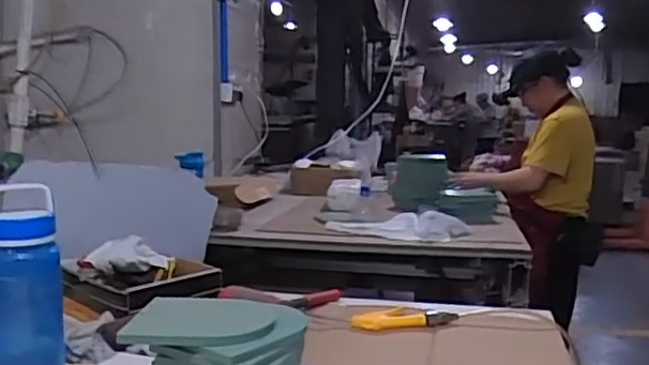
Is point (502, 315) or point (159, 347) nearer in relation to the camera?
point (159, 347)

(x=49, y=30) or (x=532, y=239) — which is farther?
(x=532, y=239)

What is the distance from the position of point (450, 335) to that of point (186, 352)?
24.22 inches

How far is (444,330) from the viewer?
122.9 centimetres

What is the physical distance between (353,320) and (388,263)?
59.10 inches

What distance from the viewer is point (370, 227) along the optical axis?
2.18 meters

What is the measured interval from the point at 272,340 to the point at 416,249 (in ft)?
4.43

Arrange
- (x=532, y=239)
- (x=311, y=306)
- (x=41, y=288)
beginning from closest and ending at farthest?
(x=41, y=288), (x=311, y=306), (x=532, y=239)

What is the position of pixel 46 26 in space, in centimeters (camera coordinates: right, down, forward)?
(-81.8, -45.9, 194.1)

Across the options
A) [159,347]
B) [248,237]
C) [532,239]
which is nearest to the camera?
[159,347]

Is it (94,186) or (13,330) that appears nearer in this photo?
(13,330)

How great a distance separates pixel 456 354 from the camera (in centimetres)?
121.9

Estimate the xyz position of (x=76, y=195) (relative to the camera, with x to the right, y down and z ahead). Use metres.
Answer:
(-0.685, 0.036, 1.808)

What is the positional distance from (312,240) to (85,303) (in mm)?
1008

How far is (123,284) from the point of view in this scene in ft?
4.34

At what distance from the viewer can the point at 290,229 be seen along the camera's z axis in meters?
2.25

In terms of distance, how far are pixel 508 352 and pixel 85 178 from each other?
3.914 feet

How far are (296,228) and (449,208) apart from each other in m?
0.56

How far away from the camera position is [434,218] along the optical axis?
2117mm

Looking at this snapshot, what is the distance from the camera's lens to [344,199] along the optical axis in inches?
102.51

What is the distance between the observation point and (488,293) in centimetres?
216.7

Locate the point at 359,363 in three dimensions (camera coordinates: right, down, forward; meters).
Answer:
(0.065, 0.339, 1.214)

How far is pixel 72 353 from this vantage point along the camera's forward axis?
108.0 cm
